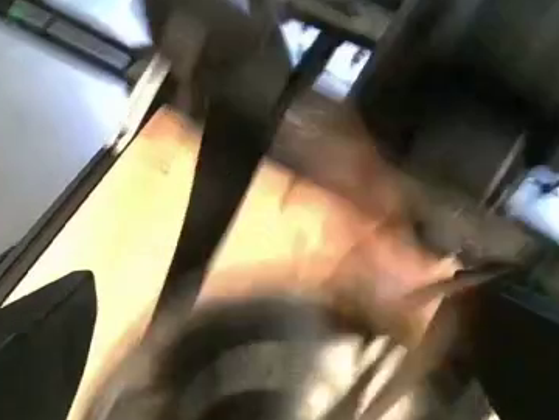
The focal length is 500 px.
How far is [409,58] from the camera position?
0.429 feet

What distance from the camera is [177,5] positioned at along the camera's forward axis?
0.125 meters

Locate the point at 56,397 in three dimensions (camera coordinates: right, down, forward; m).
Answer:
(-0.039, 0.033, 0.084)

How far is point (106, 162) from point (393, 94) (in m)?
0.429

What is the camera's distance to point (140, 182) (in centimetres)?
51.4

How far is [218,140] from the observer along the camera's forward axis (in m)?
0.139

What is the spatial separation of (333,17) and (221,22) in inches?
33.88

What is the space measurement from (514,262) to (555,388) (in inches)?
3.38

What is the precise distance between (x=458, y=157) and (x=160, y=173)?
0.433 metres

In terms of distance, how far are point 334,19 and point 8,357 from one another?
37.19 inches

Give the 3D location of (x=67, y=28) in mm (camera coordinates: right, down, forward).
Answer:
(-270, -230, 611)

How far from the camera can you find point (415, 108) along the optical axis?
13.7 centimetres

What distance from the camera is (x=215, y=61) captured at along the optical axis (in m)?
0.129

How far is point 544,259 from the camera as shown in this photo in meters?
0.159

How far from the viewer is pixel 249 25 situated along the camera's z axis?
12.9 cm

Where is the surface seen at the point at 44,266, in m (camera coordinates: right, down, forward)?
(-0.196, 0.047, 0.403)

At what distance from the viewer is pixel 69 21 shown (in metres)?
0.623
